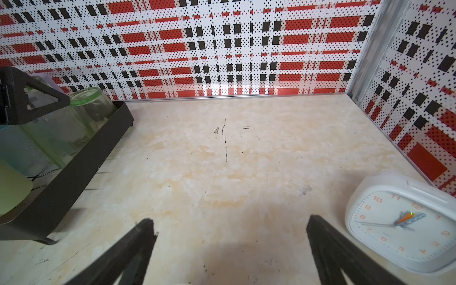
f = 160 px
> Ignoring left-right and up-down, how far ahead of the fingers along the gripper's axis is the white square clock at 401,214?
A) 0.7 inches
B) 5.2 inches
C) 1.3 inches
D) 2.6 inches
D)
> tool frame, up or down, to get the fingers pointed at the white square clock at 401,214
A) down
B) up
A)
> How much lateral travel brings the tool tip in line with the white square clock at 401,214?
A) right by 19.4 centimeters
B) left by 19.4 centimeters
A)
